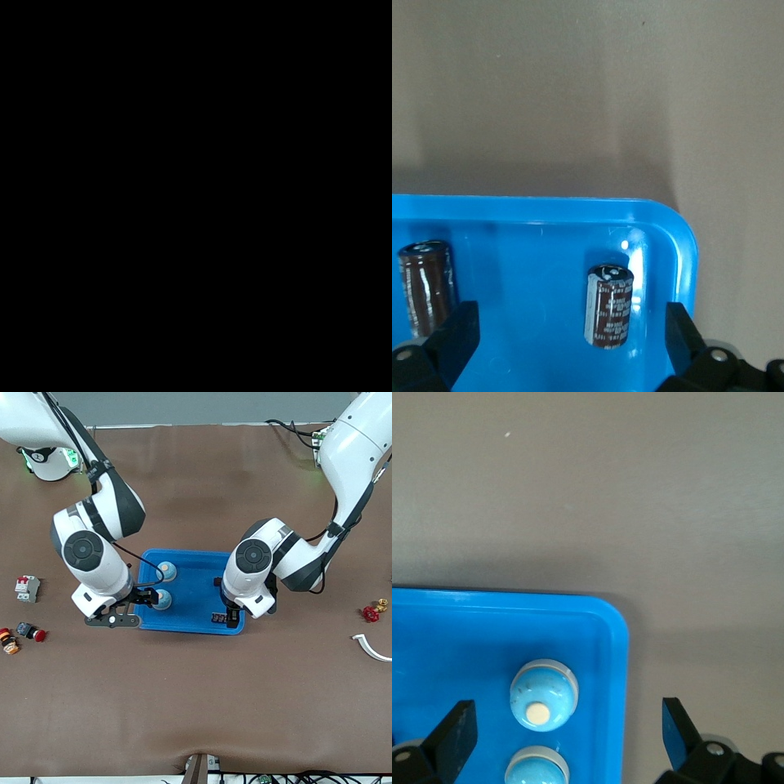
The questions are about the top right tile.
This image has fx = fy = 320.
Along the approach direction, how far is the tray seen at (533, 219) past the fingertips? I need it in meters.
0.020
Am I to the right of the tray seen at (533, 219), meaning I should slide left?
yep
